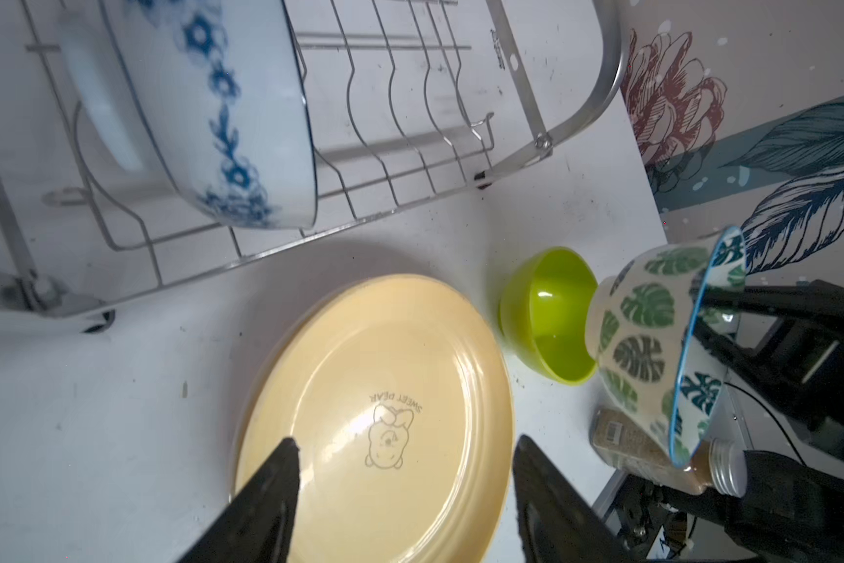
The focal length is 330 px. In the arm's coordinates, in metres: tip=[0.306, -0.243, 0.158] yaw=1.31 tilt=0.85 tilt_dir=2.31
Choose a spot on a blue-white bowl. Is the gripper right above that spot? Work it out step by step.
Blue-white bowl: pixel (221, 103)
Where the gripper would land: (298, 398)
Error right in the image ≈ -0.054 m
Error up in the image ≈ 0.090 m
Image right, in the arm's axes = (cos(yaw), sin(yaw)) = (cos(1.31), sin(1.31)) = (0.258, 0.966)
Image up, in the arm's axes = (-sin(yaw), cos(yaw)) = (-0.966, 0.258)
Move = error right × image right + error up × image up = -0.054 × (0.258, 0.966) + 0.090 × (-0.966, 0.258) = (-0.101, -0.029) m
Target = tip + move = (0.306, -0.243) + (-0.101, -0.029) = (0.205, -0.272) m
Length of the move = √((-0.101)² + (-0.029)²) = 0.105 m
Lined up (within 0.02 m)? 0.105 ≥ 0.02, so no
